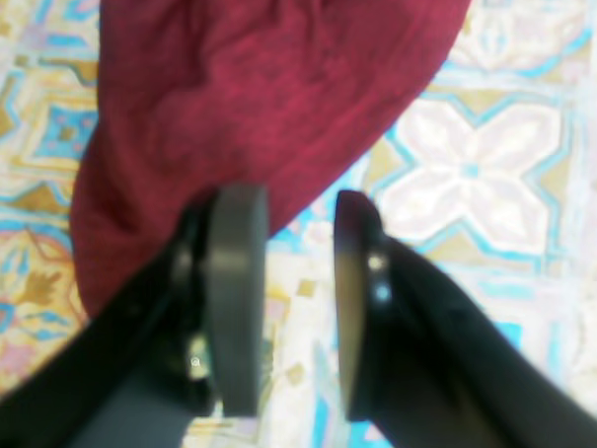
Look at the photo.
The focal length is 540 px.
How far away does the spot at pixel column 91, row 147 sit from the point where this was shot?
23.9 cm
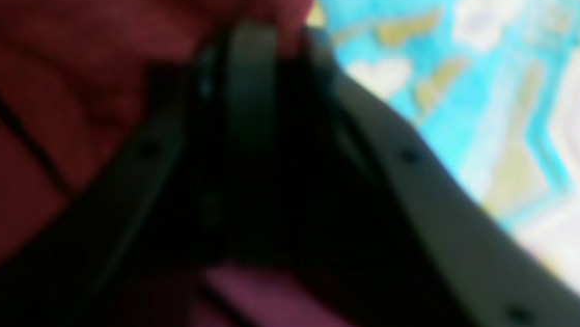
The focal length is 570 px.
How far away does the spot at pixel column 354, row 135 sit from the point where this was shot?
8.6 cm
